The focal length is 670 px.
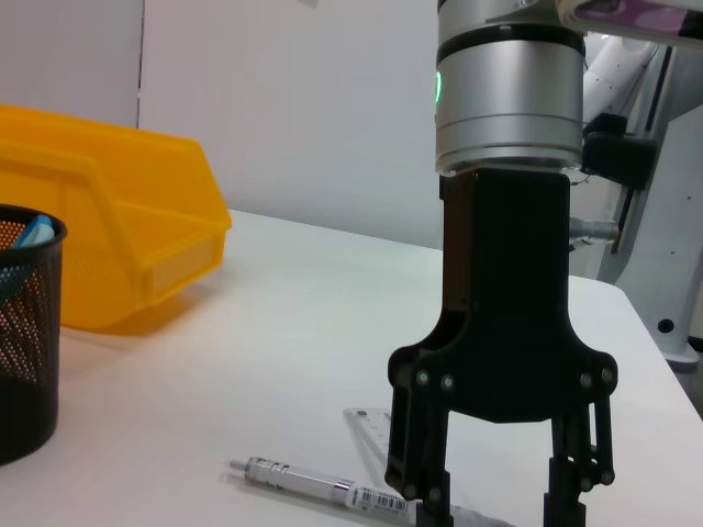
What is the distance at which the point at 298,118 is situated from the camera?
0.83 m

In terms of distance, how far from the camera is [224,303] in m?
0.54

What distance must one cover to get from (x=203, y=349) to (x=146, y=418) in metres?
0.09

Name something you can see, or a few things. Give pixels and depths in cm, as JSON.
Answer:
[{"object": "ruler", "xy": [367, 423], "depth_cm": 39.2}, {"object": "silver pen", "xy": [312, 483], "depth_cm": 31.9}]

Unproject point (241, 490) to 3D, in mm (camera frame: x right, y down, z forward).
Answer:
(-49, 107, 320)

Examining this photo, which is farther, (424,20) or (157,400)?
(424,20)

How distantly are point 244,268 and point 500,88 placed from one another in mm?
447

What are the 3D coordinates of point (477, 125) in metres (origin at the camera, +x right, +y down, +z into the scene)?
(0.043, -0.046, 0.218)

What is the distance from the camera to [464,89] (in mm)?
221

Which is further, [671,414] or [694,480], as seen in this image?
[671,414]

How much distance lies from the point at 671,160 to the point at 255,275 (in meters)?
1.57

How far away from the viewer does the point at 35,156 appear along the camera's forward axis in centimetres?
41.5

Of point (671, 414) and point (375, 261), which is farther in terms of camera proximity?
point (375, 261)

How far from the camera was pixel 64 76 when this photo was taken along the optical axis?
0.69m

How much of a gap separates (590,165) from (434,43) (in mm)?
1272

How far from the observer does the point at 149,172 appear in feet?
1.78

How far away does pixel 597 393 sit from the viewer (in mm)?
229

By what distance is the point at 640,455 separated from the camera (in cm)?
40.5
